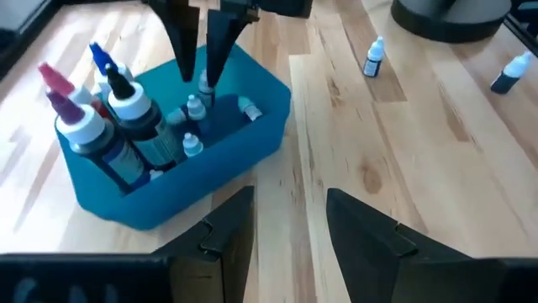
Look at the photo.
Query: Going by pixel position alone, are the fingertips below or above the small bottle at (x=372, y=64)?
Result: Below.
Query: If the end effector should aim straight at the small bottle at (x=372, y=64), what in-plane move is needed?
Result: 11.2 centimetres right and 4.5 centimetres up.
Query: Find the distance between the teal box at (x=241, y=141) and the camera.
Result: 23.5 centimetres.
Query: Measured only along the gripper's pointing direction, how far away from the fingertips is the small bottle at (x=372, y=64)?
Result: 24.8 centimetres.
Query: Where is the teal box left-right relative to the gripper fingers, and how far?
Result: 3.6 centimetres left.
